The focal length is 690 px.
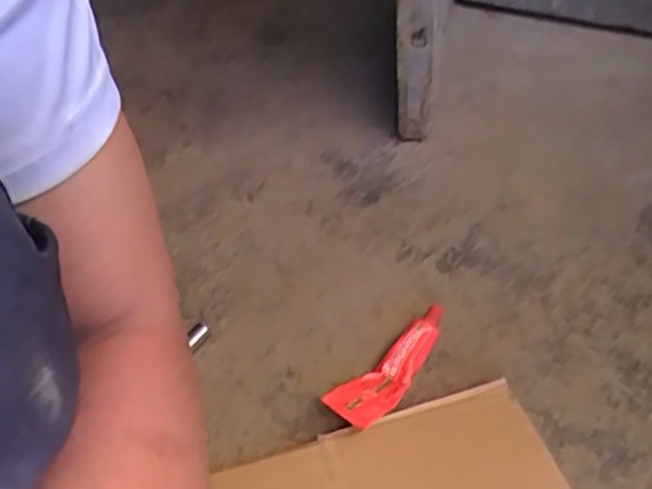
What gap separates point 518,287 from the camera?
660mm

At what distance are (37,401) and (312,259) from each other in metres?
0.509

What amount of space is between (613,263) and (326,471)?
363 millimetres

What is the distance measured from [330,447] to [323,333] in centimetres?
12.6

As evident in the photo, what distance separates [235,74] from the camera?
1.092 metres

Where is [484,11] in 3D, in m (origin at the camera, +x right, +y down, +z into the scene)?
(0.272, -0.401, 1.188)

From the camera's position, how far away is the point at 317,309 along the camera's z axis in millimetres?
645

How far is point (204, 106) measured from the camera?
101.6 cm

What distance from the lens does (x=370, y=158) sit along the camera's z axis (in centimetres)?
83.8

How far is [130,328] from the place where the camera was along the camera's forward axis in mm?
298

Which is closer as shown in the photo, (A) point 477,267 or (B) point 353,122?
(A) point 477,267

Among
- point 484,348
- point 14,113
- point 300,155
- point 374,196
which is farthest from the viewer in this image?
point 300,155

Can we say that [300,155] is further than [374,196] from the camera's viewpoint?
Yes

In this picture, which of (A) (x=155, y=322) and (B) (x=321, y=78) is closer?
(A) (x=155, y=322)

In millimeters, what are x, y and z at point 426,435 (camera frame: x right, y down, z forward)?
(75, 142, 514)

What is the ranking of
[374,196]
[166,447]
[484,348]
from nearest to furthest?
[166,447] < [484,348] < [374,196]

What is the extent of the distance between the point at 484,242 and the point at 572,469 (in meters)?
0.284

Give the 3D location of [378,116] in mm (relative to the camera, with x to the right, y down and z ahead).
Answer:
(70, -171, 925)

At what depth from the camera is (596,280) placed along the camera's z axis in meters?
0.688

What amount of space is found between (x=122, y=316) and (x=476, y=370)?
0.367 meters

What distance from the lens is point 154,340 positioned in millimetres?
308

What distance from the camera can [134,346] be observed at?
296 mm

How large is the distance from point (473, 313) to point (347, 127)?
367mm
